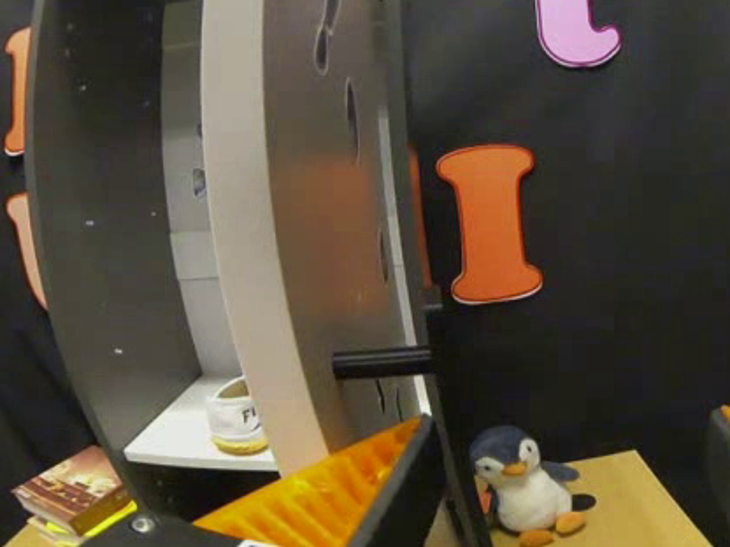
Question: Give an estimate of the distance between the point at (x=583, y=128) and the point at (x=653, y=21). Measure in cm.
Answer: approximately 28.4 cm

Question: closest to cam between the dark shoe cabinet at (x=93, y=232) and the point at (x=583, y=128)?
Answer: the dark shoe cabinet at (x=93, y=232)

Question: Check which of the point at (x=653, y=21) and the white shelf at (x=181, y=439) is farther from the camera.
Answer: the point at (x=653, y=21)

